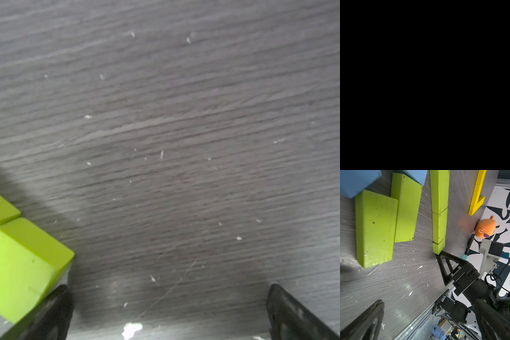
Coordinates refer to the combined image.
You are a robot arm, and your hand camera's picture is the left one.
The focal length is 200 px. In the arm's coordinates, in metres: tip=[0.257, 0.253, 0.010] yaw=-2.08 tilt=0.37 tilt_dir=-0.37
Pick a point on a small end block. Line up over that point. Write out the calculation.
Small end block: pixel (17, 268)
Going straight down, the gripper lands at: (174, 293)
Error right in the image ≈ -0.060 m
Error up in the image ≈ 0.020 m
Image right, in the arm's axes = (cos(yaw), sin(yaw)) = (cos(-2.08), sin(-2.08)) = (-0.487, -0.873)
Image up, in the arm's axes = (-sin(yaw), cos(yaw)) = (0.873, -0.487)
Move = error right × image right + error up × image up = -0.060 × (-0.487, -0.873) + 0.020 × (0.873, -0.487) = (0.047, 0.043) m
Target = tip + move = (0.257, 0.253) + (0.047, 0.043) = (0.304, 0.296) m
Length of the move = √(0.047² + 0.043²) = 0.064 m
Lined up before the move (within 0.02 m)? 0.064 ≥ 0.02, so no
